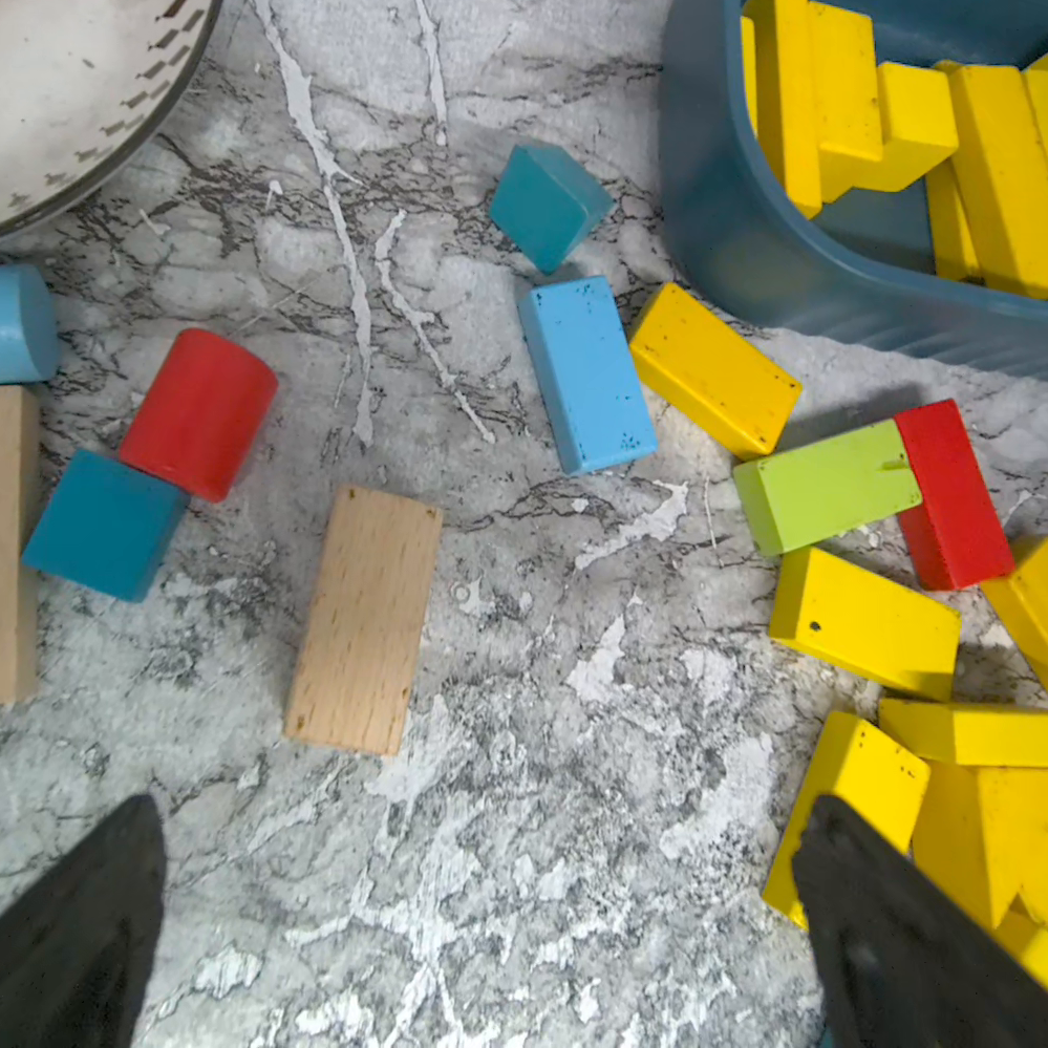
How broad is the red block near (x=213, y=389)? (Unit: millimetres) Digits only.
Answer:
28
